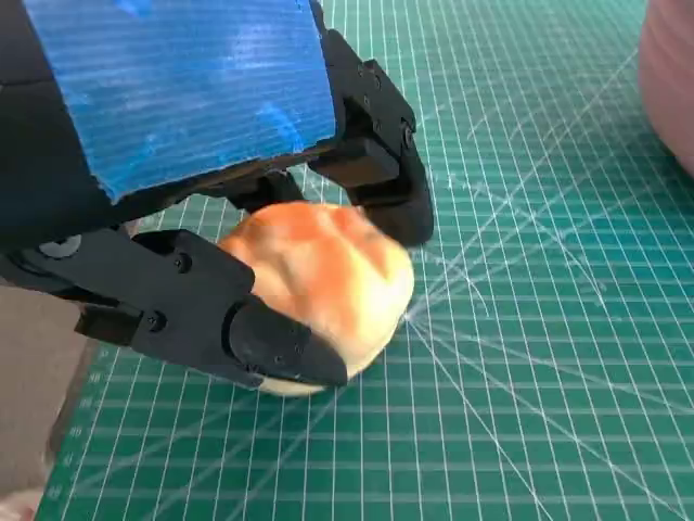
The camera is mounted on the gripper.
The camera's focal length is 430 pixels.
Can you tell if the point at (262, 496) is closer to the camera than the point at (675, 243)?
yes

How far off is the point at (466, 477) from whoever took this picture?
5.7 inches

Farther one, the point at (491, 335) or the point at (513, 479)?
the point at (491, 335)

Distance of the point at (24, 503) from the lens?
5.3 inches

